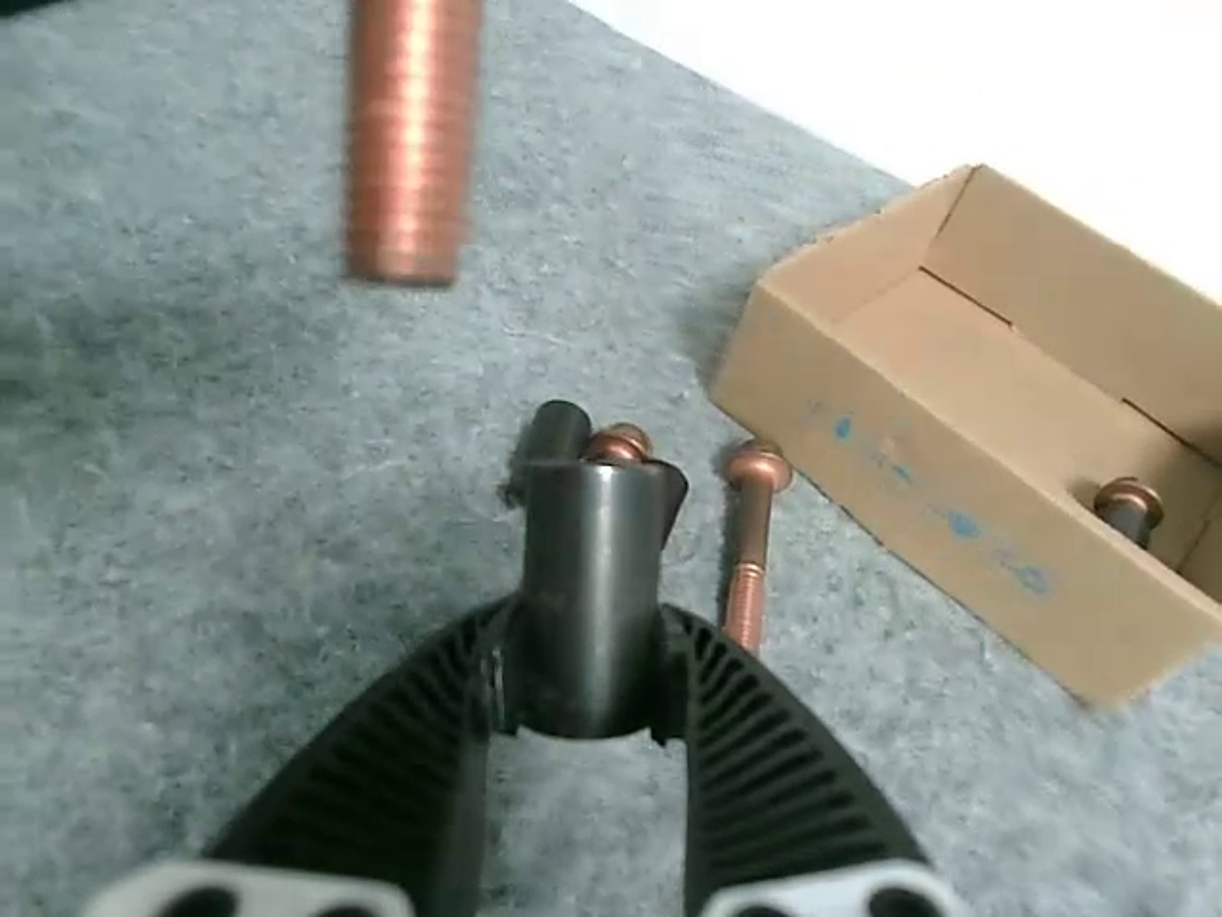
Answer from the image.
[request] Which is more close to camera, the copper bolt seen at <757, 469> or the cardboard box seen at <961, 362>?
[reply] The copper bolt.
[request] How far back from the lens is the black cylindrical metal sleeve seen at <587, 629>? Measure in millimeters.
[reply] 116 millimeters.
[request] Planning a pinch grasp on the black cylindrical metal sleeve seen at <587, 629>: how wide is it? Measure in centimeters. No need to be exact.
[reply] 2 centimeters.
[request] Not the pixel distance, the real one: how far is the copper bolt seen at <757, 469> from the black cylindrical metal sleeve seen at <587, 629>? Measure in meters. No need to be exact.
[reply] 0.14 meters.
